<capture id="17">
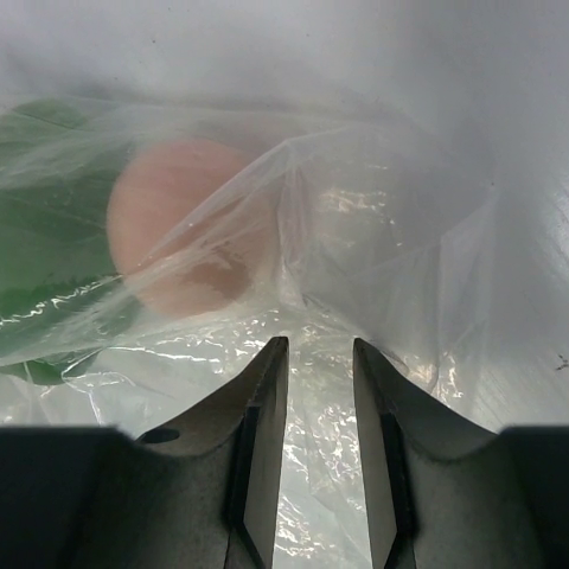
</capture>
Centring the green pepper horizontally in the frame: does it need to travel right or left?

Right.

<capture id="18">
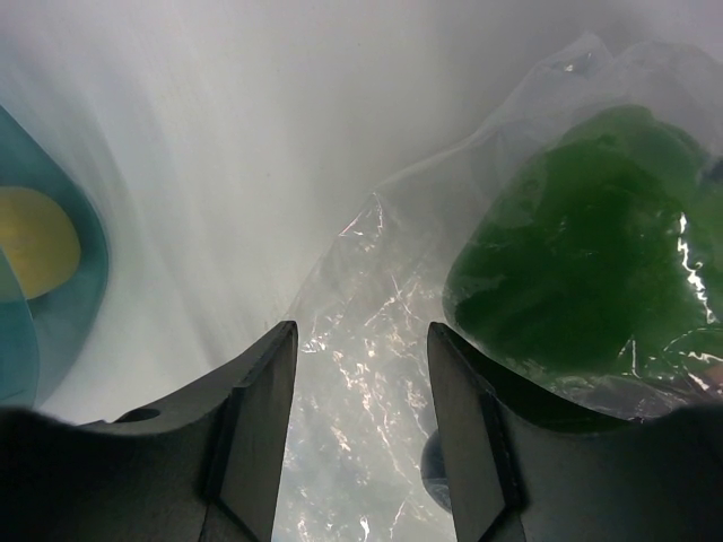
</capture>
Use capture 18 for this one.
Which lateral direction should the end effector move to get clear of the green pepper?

Left.

